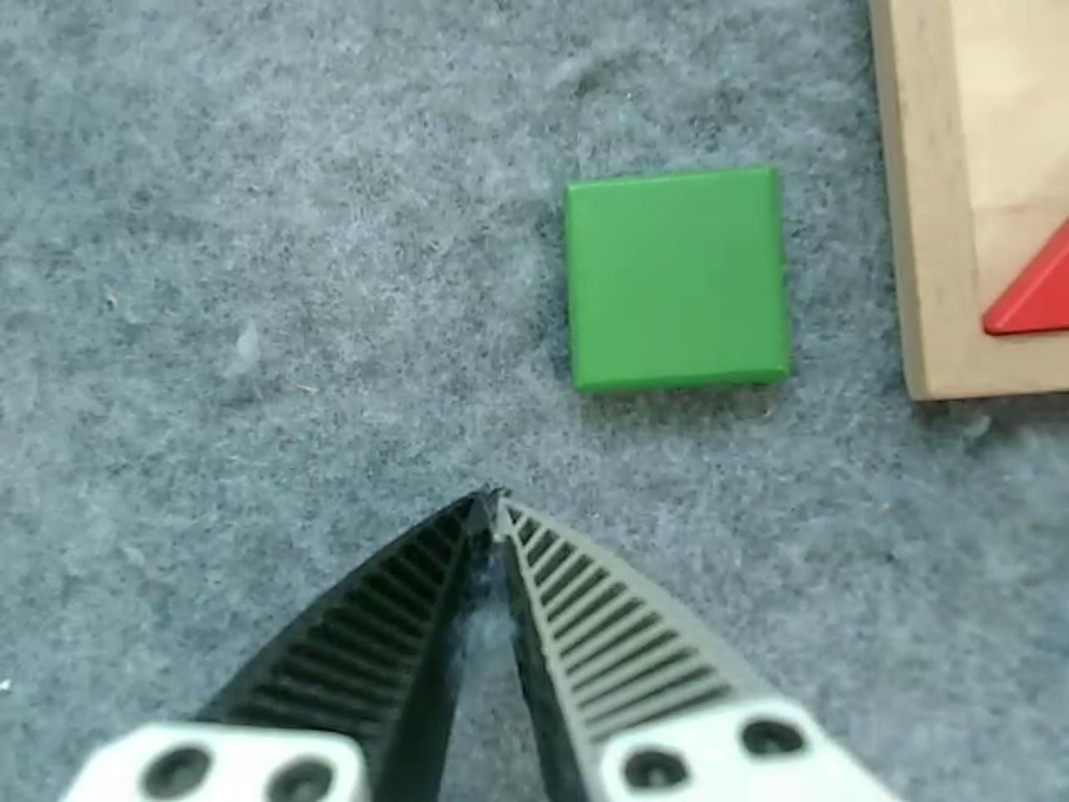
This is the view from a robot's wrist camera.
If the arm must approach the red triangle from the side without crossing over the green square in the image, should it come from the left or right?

right

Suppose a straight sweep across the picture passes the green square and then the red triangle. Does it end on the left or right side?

right

